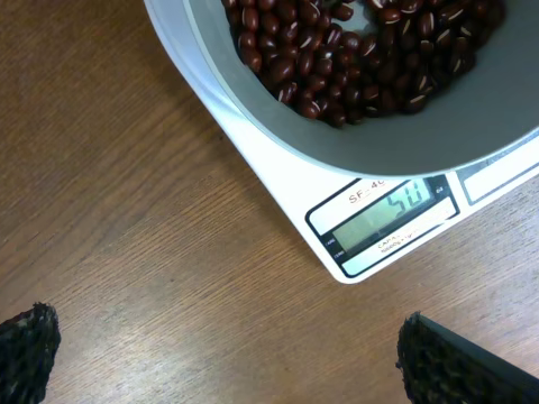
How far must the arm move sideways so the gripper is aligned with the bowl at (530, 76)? 0.086 metres to the right, approximately.
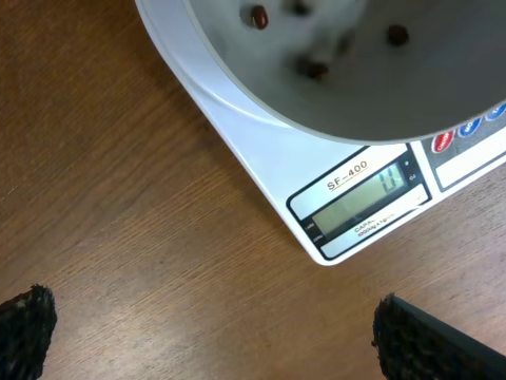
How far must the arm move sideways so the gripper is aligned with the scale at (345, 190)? 0.066 metres to the right, approximately.
